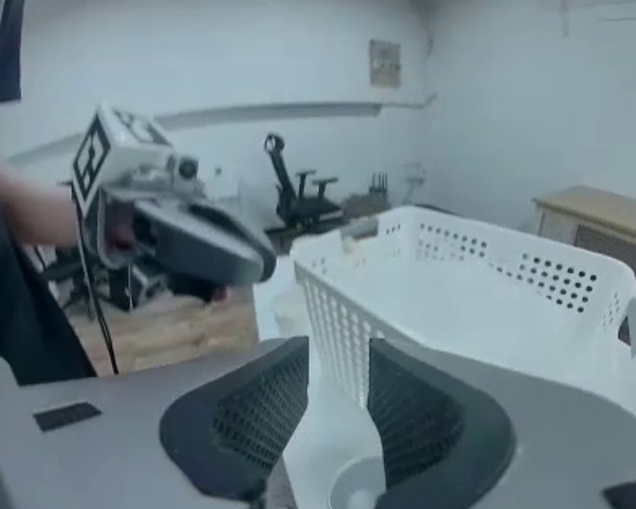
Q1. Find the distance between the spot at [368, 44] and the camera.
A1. About 2.226 metres

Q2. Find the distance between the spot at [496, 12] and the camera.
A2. About 1.383 metres

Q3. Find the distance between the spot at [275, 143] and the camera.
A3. About 2.080 metres

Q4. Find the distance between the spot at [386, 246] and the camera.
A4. About 0.401 metres

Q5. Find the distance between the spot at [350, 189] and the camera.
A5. About 3.023 metres

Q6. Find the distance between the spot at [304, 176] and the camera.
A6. About 2.568 metres

